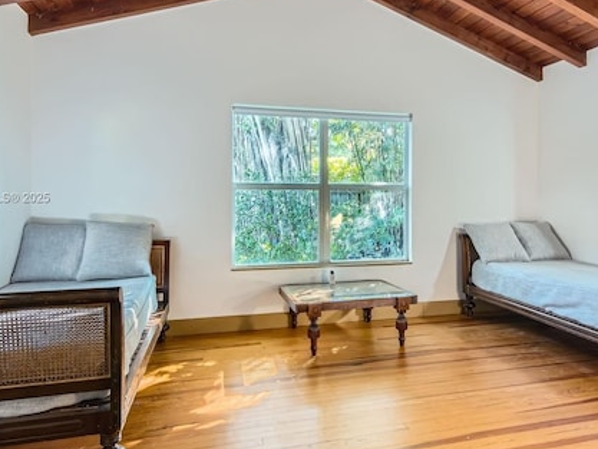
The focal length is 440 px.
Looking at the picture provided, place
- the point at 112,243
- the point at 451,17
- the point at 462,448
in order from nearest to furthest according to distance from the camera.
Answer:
1. the point at 462,448
2. the point at 112,243
3. the point at 451,17

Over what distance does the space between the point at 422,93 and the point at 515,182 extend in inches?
55.4

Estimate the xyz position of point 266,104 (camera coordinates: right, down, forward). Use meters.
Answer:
(-0.29, -1.09, 3.91)

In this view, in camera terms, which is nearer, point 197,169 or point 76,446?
point 76,446

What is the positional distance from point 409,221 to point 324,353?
5.31ft

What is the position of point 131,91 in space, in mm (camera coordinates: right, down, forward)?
(-1397, -1127, 3705)

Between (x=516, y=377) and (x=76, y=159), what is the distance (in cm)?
369

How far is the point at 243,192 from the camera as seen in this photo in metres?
4.00

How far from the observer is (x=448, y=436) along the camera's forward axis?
221 centimetres

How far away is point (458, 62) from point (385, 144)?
1.16 metres

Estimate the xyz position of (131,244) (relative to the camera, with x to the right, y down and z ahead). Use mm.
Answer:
(-1281, 145, 3475)

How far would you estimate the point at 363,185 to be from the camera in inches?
166

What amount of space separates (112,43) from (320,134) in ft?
6.29

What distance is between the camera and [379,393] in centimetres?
271

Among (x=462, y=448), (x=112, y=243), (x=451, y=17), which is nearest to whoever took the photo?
(x=462, y=448)

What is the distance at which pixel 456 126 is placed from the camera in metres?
4.32

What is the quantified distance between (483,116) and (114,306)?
3971mm

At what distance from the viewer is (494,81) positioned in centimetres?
438

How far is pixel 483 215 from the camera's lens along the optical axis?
4.43m

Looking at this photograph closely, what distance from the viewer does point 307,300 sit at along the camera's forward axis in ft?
11.1

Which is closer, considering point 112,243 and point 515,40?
point 112,243

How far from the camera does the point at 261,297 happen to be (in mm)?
4019

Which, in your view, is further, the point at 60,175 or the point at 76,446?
the point at 60,175
